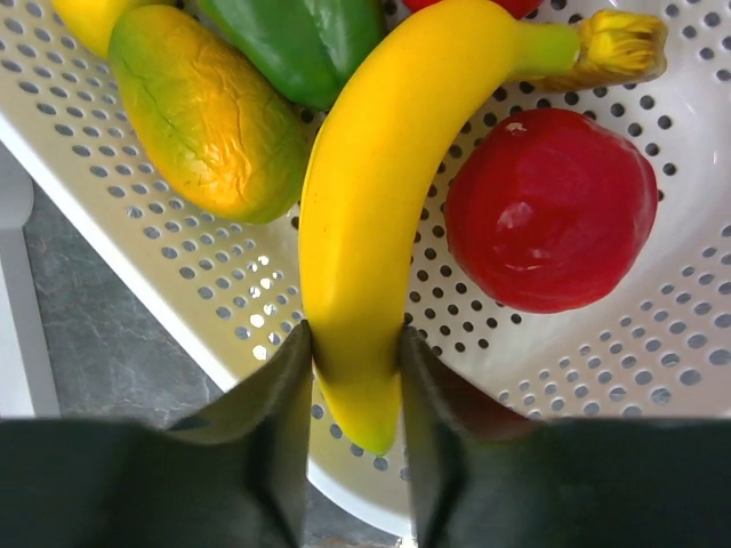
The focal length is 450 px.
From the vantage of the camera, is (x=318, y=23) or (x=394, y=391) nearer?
(x=394, y=391)

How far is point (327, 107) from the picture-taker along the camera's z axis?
195mm

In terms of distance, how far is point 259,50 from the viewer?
174 millimetres

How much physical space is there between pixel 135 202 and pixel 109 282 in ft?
0.376

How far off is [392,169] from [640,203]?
0.094 metres

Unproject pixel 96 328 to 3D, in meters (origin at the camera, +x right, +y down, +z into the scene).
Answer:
(-0.175, 0.035, 0.290)

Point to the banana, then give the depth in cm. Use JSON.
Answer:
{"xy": [366, 194], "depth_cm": 11.5}

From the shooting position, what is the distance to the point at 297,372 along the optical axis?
10.6cm

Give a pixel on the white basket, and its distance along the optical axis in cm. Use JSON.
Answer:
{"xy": [639, 344], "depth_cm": 18.8}

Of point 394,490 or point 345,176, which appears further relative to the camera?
point 394,490

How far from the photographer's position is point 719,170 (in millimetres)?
194

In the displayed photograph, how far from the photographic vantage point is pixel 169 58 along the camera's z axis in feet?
0.602

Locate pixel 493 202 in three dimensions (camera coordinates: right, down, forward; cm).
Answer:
(4.6, -2.5, 15.5)

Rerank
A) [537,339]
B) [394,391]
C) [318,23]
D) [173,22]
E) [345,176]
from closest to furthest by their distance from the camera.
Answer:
[345,176], [394,391], [318,23], [173,22], [537,339]

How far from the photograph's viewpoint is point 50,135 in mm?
181

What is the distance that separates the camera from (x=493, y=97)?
0.212 metres

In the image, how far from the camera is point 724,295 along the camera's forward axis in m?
0.171

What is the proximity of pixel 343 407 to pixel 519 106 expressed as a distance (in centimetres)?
16.1

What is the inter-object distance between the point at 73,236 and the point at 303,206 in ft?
0.748
